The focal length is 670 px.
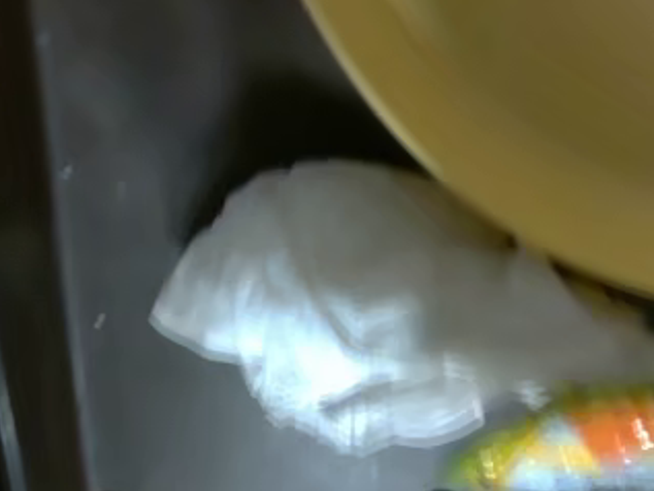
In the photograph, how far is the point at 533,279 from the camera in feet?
0.367

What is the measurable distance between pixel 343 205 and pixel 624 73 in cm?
4.9

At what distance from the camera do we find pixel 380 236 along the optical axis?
10.4 cm

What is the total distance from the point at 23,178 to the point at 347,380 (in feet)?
0.233

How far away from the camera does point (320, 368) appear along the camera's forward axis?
0.109 m

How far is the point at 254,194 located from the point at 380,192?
2.1 cm

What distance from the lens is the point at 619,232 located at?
113 millimetres

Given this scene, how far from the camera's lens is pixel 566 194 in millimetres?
111

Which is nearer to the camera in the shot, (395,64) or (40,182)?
(395,64)

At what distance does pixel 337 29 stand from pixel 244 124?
3.1 cm

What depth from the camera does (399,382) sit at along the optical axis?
4.36 inches

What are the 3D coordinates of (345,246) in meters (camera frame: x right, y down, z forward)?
(0.003, 0.000, 0.100)

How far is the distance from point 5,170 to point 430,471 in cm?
11.1

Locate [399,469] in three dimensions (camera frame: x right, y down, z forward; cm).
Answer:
(1.6, 5.1, 15.3)

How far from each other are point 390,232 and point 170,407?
0.233ft

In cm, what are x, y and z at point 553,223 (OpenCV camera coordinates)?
(3.5, -0.3, 10.9)

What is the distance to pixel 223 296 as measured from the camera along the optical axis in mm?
101

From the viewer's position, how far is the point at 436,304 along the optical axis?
0.334 feet

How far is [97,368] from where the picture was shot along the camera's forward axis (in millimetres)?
141
